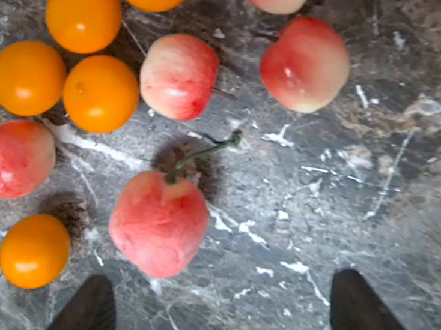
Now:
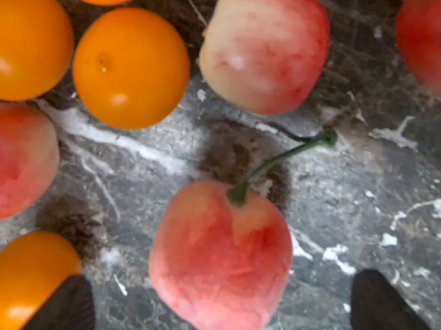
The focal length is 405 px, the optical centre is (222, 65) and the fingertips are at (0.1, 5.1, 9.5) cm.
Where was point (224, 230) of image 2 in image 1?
[156, 197]
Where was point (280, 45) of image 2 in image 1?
[179, 75]
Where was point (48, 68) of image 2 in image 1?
[50, 94]
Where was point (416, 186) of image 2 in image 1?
[296, 174]
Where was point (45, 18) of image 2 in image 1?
[48, 63]
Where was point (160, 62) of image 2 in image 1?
[119, 88]
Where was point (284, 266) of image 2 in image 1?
[196, 222]
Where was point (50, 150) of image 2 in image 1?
[49, 152]
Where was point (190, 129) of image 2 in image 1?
[144, 137]
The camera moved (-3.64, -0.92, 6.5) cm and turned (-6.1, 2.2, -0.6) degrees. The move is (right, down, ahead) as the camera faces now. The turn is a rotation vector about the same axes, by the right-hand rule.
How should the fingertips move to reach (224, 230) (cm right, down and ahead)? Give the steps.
Match in image 1: (156, 197)
Lens distortion: small
Corrected for the turn = (156, 197) rotated by (6.1, -2.2, 0.6) degrees = (141, 151)
Shift in x = 141 - 224 = -83 px
Pixels from centre = 141 - 222 = -81 px
Depth = (focal length · move right - pixels from centre · move ahead) / shift = (405 · (-3.64) - (-81) · 6.5) / (-83) = (-1474.2 - (-526.5)) / (-83) = -947.7 / (-83) = 11.4 cm
Right of the camera ≈ 0.0 cm
Down from the camera ≈ 4.3 cm
Offset = (right, down, depth) - fingertips = (0.0, 4.3, 11.4) - (0.1, 5.1, 9.5) = (-0.1, -0.8, 1.9) cm
Would closing now pinch that exact spot? no
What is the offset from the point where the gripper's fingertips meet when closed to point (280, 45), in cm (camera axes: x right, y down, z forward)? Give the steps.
Match in image 1: (179, 75)
Lens distortion: small
Corrected for the turn = (179, 75) rotated by (6.1, -2.2, 0.6) degrees = (163, 31)
Shift in x = 163 - 280 = -117 px
Pixels from centre = 163 - 222 = -59 px
Depth = (focal length · move right - pixels from centre · move ahead) / shift = (405 · (-3.64) - (-59) · 6.5) / (-117) = (-1474.2 - (-383.5)) / (-117) = -1090.7 / (-117) = 9.3 cm
Right of the camera = (x - centre x) · depth / focal length = (280 - 222) · 9.3 / 405 = 1.3 cm
Down from the camera = (y - centre y) · depth / focal length = (45 - 65) · 9.3 / 405 = -0.5 cm
Offset = (right, down, depth) - fingertips = (1.3, -0.5, 9.3) - (0.1, 5.1, 9.5) = (1.2, -5.6, -0.2) cm
Would closing now pinch that exact spot? no
